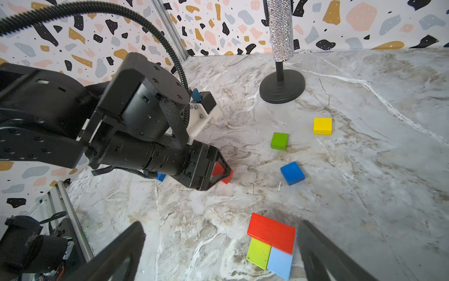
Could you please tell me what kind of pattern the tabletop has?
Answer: The tabletop has a marble-like pattern with veins running through it.
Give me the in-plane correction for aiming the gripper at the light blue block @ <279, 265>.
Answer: Right: 8 centimetres, then down: 15 centimetres
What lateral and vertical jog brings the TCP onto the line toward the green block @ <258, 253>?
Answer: Right: 6 centimetres, then down: 16 centimetres
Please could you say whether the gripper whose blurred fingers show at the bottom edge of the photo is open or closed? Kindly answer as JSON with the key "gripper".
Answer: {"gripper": "open"}
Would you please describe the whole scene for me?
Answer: A dark robot arm reaches in from the left over a pale table, with a red block at its gripper. Several small colourful blocks lie on the table, and more blocks are grouped together near the bottom of the view. Behind the table is a wall covered in multicoloured speckles.
